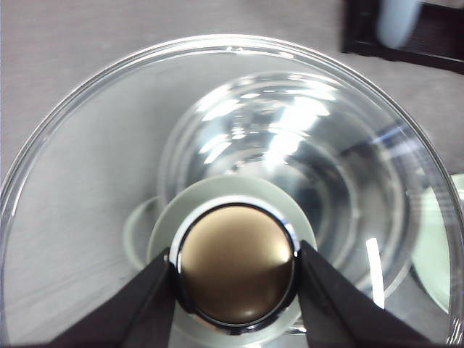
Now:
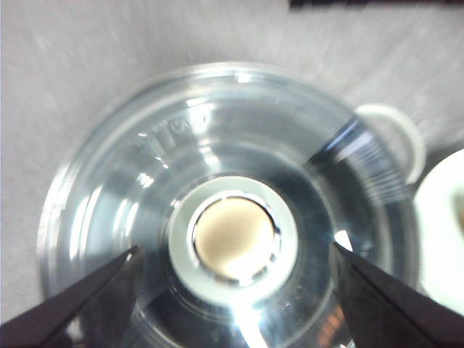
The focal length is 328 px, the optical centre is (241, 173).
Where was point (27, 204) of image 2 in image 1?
[114, 151]
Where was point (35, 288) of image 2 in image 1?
[108, 216]
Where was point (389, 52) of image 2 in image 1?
[411, 97]
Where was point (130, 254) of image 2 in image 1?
on the gripper
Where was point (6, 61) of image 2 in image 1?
[116, 42]
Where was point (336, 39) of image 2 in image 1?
[371, 79]
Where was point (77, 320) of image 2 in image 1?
on the gripper
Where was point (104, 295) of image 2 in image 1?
on the gripper
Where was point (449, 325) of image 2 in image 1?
on the gripper
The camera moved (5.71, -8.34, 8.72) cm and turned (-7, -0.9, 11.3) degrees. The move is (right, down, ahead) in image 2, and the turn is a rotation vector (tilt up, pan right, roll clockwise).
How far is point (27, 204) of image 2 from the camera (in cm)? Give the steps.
In image 1: (114, 151)
Lens distortion: small
Corrected for the turn = (114, 151) rotated by (7, 0.9, -11.3) degrees = (113, 136)
Parallax in x = 113 - 27 = 86 px
Pixels from centre = 113 - 241 = -128 px
Depth = (focal length * move right - pixels from centre * move ahead) / parallax = (328 * 5.71 - (-128) * 8.72) / 86 = (1872.88 - (-1116.16)) / 86 = 2989.04 / 86 = 34.8 cm
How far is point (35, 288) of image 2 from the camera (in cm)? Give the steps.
In image 1: (108, 216)
Lens distortion: small
Corrected for the turn = (108, 216) rotated by (7, 0.9, -11.3) degrees = (122, 200)
Parallax in y = 200 - 288 = -88 px
Pixels from centre = 200 - 173 = 27 px
Depth = (focal length * move down - pixels from centre * move ahead) / parallax = (328 * (-8.34) - 27 * 8.72) / (-88) = (-2735.52 - 235.44) / (-88) = -2970.96 / (-88) = 33.8 cm
